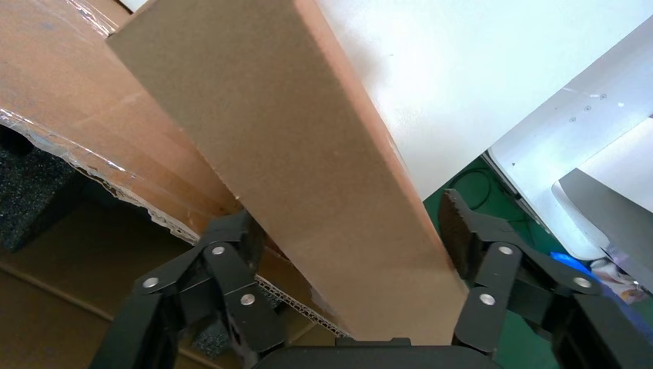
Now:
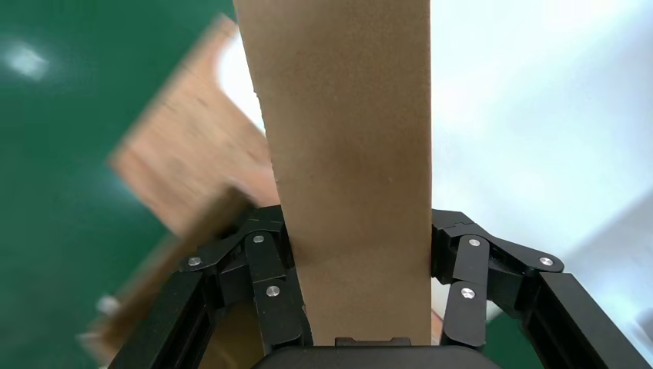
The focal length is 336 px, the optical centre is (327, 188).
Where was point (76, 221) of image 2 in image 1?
out of view
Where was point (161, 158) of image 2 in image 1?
out of view
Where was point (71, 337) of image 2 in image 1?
out of view
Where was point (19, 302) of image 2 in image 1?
out of view
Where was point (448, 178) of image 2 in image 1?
[368, 22]
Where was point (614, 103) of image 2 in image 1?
out of view
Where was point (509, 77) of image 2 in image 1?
out of view
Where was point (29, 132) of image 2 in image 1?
out of view
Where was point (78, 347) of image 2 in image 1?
out of view
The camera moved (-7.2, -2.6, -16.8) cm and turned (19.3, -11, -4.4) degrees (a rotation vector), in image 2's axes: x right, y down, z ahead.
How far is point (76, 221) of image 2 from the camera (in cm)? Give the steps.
Match in image 1: out of view, so can't triangulate
Estimated depth ≈ 58.5 cm
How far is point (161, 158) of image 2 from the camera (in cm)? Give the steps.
Match in image 1: out of view, so can't triangulate
Estimated depth ≈ 54.7 cm
